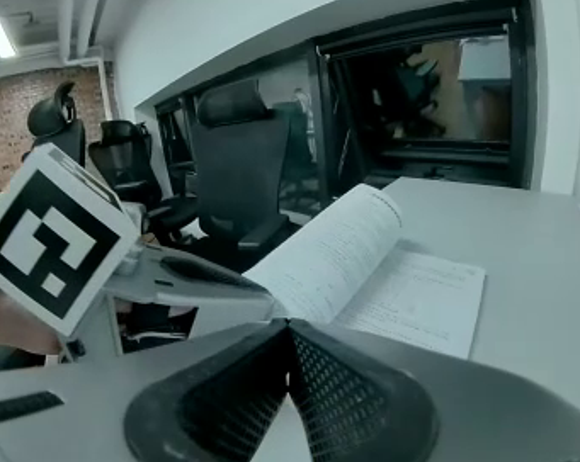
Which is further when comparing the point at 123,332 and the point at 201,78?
the point at 201,78

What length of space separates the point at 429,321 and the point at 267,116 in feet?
3.114

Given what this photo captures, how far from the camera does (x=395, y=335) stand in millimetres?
237

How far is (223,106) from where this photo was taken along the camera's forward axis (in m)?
0.986

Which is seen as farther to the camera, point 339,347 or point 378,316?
point 378,316

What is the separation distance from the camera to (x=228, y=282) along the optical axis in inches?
7.80

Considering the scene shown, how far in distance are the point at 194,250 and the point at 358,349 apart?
3.762 ft

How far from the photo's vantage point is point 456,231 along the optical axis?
40.6 cm

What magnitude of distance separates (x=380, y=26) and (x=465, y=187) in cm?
75.2

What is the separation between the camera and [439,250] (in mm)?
364

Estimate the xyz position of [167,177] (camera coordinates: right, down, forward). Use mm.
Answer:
(-1531, -641, 2974)

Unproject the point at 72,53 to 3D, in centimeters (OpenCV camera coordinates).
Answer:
(-284.3, -219.1, 222.5)

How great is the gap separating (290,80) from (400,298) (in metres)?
1.443

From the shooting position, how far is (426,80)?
4.064 feet

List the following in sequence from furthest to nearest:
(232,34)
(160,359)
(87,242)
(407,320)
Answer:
(232,34) → (407,320) → (87,242) → (160,359)

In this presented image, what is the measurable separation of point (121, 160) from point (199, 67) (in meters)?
0.850

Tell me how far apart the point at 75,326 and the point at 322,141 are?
129.4 centimetres

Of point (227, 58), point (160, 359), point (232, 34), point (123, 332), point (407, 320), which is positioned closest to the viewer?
point (160, 359)

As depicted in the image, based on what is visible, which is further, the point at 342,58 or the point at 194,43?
the point at 194,43

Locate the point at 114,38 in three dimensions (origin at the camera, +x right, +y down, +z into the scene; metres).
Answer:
(-2.280, -2.404, 2.351)

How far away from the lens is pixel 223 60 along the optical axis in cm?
126.5

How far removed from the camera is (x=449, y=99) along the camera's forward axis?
3.956 feet

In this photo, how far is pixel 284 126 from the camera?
94.6 centimetres
